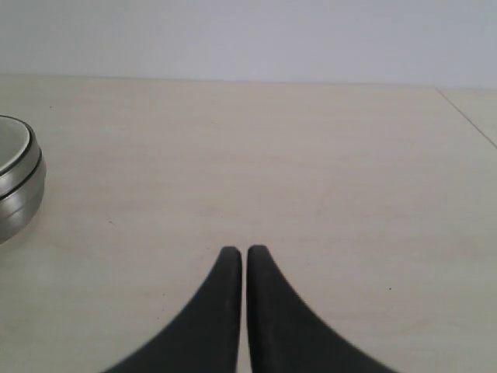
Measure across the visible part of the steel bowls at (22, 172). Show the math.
True size ≈ 9.5 cm
Edge pixels: (22, 121), (22, 228)
Apparent size = 228 - 121 = 107 px
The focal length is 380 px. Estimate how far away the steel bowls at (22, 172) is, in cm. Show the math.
Depth = focal length · true size / apparent size = 380 · 9.5 / 107 = 33.7 cm
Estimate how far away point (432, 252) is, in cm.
35.4
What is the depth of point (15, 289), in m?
0.298
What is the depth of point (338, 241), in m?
0.358
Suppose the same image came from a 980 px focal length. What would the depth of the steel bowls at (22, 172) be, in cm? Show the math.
Depth = focal length · true size / apparent size = 980 · 9.5 / 107 = 87.0 cm
